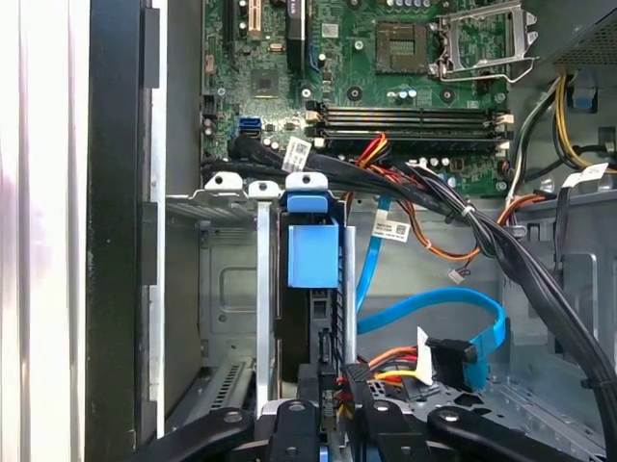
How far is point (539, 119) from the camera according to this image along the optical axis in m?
0.311

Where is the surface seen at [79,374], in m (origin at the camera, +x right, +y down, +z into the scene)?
(-0.187, 0.115, 0.312)

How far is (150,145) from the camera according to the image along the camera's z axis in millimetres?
148

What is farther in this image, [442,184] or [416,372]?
[442,184]

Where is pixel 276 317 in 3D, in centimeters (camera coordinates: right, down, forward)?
(-1.3, 3.5, 16.4)

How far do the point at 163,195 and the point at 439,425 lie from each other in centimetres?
12.2

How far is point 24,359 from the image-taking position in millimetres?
310

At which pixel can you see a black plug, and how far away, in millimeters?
[330,395], 147 millimeters

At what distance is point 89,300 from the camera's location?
0.139 m

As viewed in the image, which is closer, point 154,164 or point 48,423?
point 154,164

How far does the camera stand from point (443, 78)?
0.305 meters

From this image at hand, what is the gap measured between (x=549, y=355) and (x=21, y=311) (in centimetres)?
40.6

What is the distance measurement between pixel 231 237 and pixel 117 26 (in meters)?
0.188

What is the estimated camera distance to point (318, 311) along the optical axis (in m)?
0.165

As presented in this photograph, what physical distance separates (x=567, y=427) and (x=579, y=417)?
1.5cm

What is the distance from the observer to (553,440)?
0.207 metres

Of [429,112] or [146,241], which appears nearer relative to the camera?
[146,241]

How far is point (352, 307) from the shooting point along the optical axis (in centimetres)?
17.0
